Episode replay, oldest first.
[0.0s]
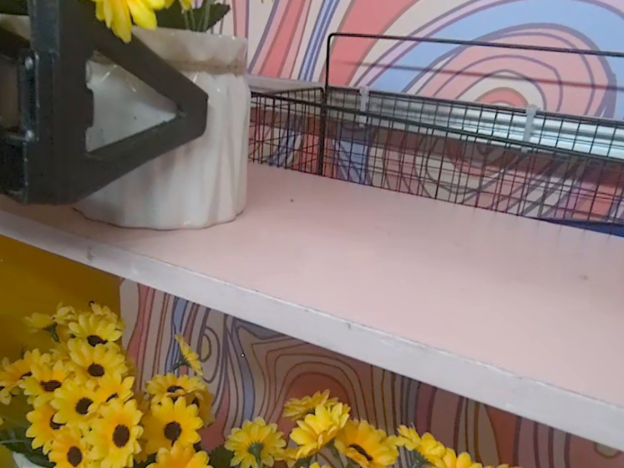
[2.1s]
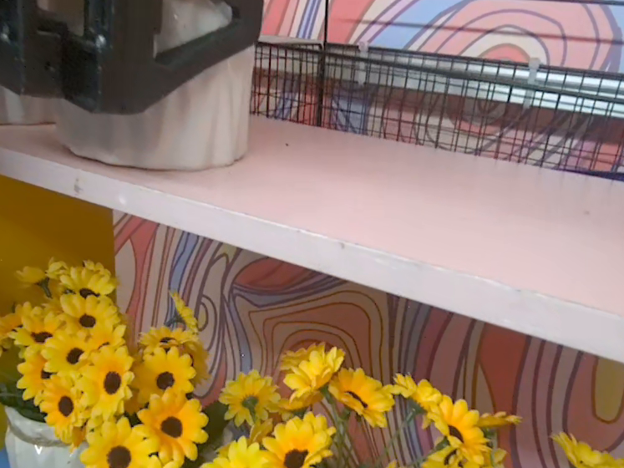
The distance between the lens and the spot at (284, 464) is 26.6 cm.
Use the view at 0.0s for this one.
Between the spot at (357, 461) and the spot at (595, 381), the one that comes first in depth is the spot at (595, 381).
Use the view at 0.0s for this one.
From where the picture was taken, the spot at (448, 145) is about 54.8 cm away.
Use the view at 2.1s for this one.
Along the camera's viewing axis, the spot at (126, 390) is 28.7 cm out.
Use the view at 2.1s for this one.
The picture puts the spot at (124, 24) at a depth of 19.2 cm.
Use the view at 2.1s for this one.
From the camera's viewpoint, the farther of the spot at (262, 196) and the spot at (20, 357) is the spot at (20, 357).
